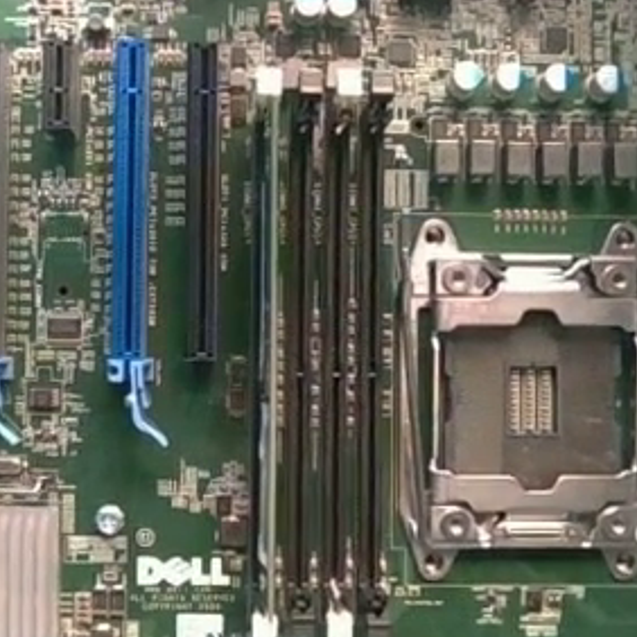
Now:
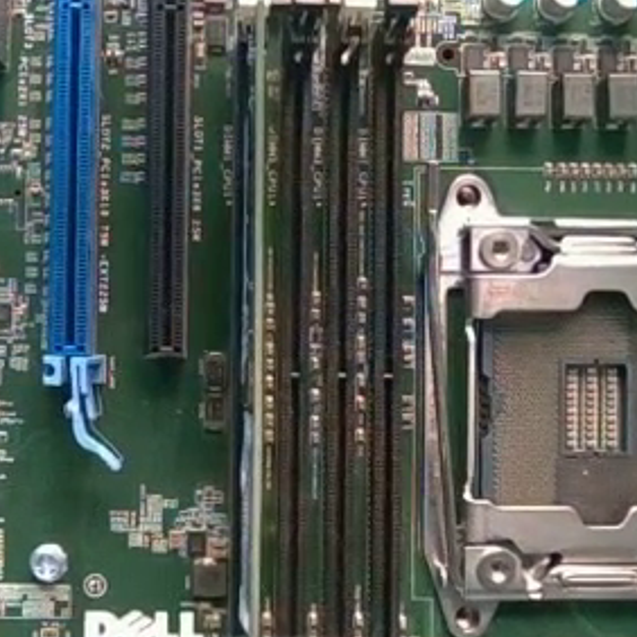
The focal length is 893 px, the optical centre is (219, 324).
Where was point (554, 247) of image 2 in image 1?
[500, 276]
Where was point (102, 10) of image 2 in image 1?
[151, 91]
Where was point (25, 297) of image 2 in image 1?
[91, 314]
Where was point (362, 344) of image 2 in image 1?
[352, 350]
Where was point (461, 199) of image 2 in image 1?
[429, 238]
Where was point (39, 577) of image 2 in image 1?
[102, 530]
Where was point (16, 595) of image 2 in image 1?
[85, 545]
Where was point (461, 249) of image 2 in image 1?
[429, 277]
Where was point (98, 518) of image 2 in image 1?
[148, 485]
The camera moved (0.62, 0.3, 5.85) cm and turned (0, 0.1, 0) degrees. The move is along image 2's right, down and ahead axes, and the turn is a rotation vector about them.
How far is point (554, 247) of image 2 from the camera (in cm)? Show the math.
Match in image 1: (500, 276)
Lens distortion: small
Corrected for the turn = (500, 276) rotated by (0, -0.1, 0) degrees = (498, 276)
Shift in x = 498 - 554 = -56 px
Pixels from centre = 498 - 219 = 279 px
Depth = (focal length · move right - pixels from centre · move ahead) / shift = (893 · 0.62 - 279 · 5.85) / (-56) = (553.66 - 1632.15) / (-56) = -1078.49 / (-56) = 19.3 cm
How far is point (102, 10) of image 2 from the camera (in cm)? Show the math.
Match in image 1: (151, 91)
Lens distortion: small
Corrected for the turn = (151, 91) rotated by (0, -0.1, 0) degrees = (149, 91)
Shift in y = 91 - 10 = 81 px
Pixels from centre = 91 - 324 = -233 px
Depth = (focal length · move down - pixels from centre · move ahead) / shift = (893 · 0.3 - (-233) · 5.85) / 81 = (267.9 - (-1363.05)) / 81 = 1630.95 / 81 = 20.1 cm
